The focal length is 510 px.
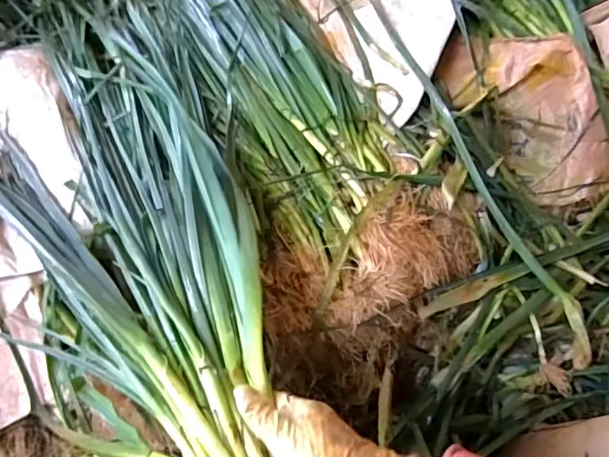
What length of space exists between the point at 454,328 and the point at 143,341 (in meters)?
0.43

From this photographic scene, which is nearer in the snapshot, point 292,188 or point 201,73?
point 292,188

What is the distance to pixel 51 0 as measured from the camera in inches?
35.49

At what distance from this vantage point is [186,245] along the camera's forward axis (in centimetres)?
53.6

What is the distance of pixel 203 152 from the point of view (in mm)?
589

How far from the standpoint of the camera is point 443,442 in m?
0.65

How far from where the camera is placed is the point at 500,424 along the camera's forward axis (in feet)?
2.13

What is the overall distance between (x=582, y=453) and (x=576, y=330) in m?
0.17

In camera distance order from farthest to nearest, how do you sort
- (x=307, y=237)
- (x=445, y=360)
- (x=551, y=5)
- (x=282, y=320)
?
(x=551, y=5) → (x=445, y=360) → (x=307, y=237) → (x=282, y=320)

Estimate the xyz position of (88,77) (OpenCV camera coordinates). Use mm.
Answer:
(-325, -226, 764)

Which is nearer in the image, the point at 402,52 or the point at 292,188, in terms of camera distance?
the point at 292,188

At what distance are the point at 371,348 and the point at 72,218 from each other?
1.356 ft

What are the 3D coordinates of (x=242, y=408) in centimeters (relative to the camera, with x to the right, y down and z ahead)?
(-4.8, 13.9, 38.8)

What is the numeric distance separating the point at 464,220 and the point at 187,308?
38.5 centimetres

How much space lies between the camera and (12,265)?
633 mm

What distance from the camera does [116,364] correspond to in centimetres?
48.3

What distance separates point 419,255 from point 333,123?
21.2cm

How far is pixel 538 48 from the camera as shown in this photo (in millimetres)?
643

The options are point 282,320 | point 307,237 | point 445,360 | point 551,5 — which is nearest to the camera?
point 282,320

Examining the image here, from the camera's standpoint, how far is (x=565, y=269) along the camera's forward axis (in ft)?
2.20

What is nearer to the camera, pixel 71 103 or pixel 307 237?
pixel 307 237

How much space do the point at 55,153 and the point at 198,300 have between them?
0.37m

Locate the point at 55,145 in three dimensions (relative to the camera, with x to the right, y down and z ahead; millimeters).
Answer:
(-354, -117, 718)
